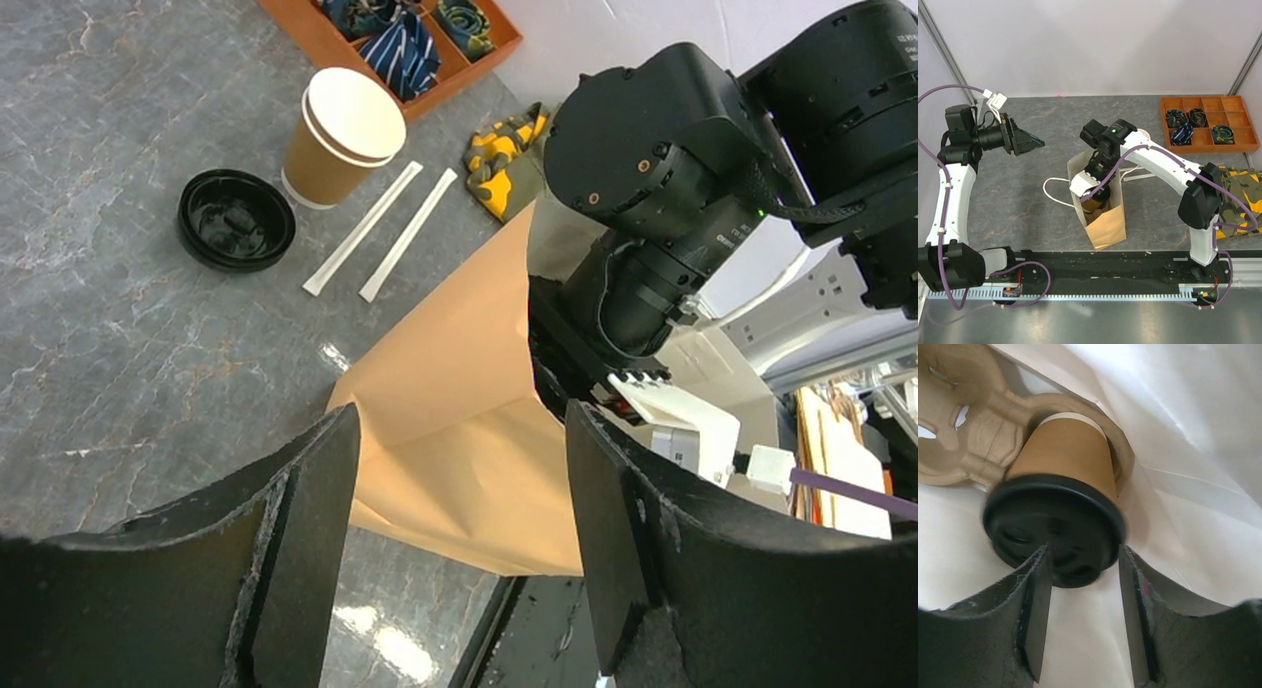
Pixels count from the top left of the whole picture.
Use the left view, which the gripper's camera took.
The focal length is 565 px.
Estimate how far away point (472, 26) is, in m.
0.732
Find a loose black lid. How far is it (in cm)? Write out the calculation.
Pixel: (234, 218)
Endpoints: (178, 221), (294, 221)
Span in the image = 294 - 178 = 116 px
True span: about 9.1 cm
Distance from the camera = focal length * true span / span in the image = 565 * 9.1 / 116 = 44.3 cm
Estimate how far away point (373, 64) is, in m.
0.599
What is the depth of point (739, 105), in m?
0.212
